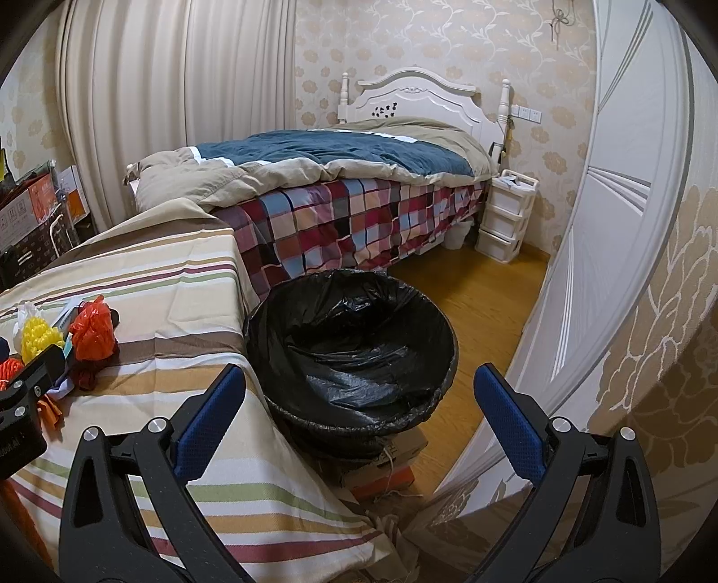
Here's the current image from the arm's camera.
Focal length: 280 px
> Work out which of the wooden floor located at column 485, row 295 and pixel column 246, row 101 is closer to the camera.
wooden floor located at column 485, row 295
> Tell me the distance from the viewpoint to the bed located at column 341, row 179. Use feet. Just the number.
2.5
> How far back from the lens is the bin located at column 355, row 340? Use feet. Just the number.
1.5
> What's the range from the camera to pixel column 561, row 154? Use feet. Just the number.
4.4
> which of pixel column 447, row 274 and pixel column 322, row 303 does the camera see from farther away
pixel column 447, row 274
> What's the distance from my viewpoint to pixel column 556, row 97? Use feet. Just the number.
3.8
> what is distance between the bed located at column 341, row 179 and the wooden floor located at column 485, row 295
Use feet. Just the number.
3.4
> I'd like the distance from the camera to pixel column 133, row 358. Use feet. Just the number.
0.6
